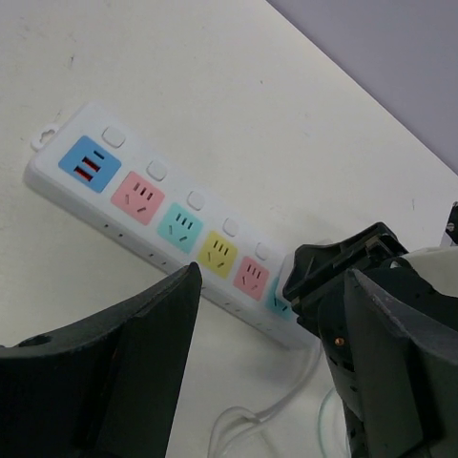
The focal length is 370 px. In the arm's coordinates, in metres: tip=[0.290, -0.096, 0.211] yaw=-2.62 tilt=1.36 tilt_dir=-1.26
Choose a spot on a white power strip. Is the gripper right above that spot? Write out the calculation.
White power strip: at (94, 169)
Going straight down, the gripper lands at: (99, 324)
Offset right in the image ~ -0.034 m
Offset up in the image ~ 0.111 m
Image right, in the arm's axes = (cos(yaw), sin(yaw)) = (cos(-2.62), sin(-2.62)) = (-0.867, -0.498)
Image up, in the arm's axes = (-sin(yaw), cos(yaw)) = (0.498, -0.867)
Move = offset right * image right + offset up * image up = -0.034 * (-0.867, -0.498) + 0.111 * (0.498, -0.867) = (0.085, -0.079) m
Target = tip + move = (0.290, -0.096) + (0.085, -0.079) = (0.375, -0.175) m
Length of the move = sqrt(0.085**2 + (-0.079)**2) = 0.116 m
Lined up (within 0.02 m)? 0.116 >= 0.02, so no
